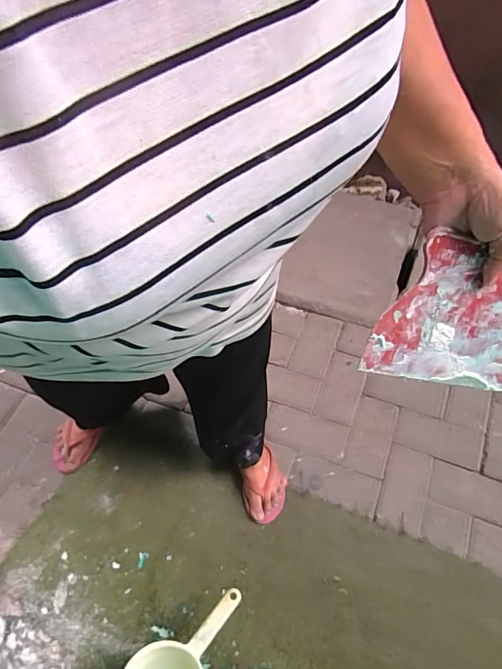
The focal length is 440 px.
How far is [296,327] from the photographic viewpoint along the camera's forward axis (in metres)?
1.309

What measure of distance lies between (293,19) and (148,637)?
1.007 metres

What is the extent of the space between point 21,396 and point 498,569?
1.247 metres

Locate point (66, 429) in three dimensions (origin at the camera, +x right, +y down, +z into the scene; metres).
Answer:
(-0.469, 0.244, 1.082)

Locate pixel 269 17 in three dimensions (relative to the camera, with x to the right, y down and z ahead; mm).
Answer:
(7, -127, 192)

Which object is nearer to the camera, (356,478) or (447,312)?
(447,312)

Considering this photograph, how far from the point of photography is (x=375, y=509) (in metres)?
0.998

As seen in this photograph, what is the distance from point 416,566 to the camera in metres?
0.926

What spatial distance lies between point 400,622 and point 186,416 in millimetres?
678

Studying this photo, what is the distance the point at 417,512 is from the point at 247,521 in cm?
39.8

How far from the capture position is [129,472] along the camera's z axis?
1.045 meters

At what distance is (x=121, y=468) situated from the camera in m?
1.055

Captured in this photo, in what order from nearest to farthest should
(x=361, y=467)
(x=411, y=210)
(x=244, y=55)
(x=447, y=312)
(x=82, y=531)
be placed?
(x=244, y=55)
(x=447, y=312)
(x=82, y=531)
(x=361, y=467)
(x=411, y=210)

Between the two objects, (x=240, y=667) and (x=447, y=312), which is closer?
(x=447, y=312)

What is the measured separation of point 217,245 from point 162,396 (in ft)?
3.285

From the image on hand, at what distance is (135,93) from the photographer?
17.4 cm

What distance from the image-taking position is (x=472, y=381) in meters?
0.477

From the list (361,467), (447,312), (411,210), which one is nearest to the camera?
(447,312)

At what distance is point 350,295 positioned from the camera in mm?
1368

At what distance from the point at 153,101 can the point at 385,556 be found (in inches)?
39.98

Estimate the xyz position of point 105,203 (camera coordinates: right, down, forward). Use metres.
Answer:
(-0.059, -0.051, 0.180)

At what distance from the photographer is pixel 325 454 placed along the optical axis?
3.565 feet

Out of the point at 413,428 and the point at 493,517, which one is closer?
the point at 493,517
